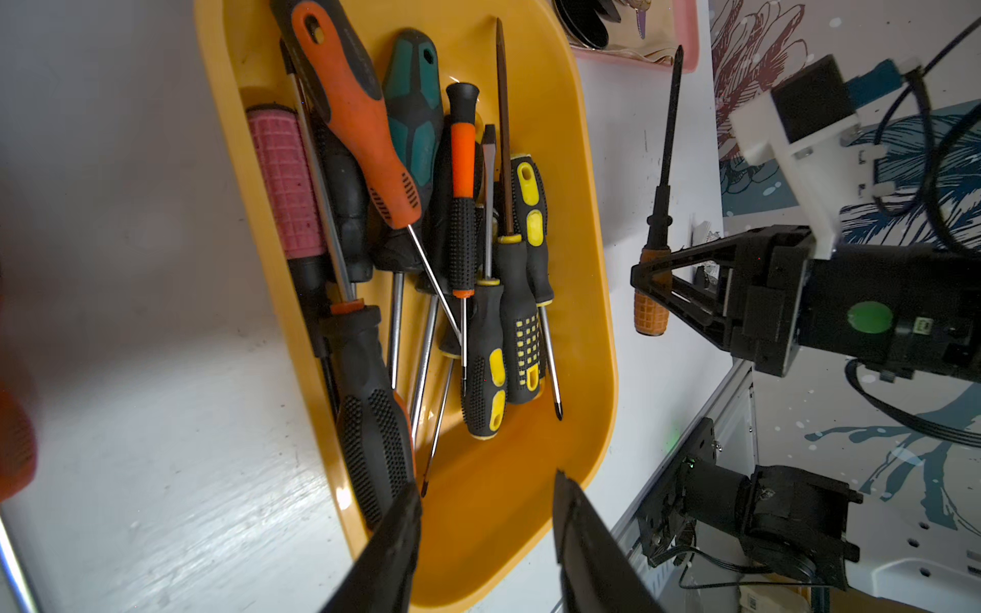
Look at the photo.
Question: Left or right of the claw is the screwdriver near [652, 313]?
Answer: right

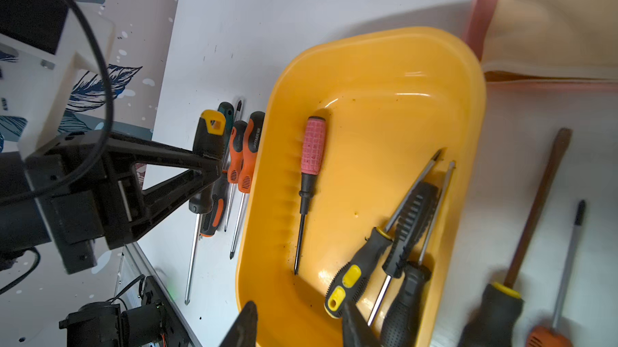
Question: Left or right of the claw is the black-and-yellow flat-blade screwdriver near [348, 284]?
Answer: right

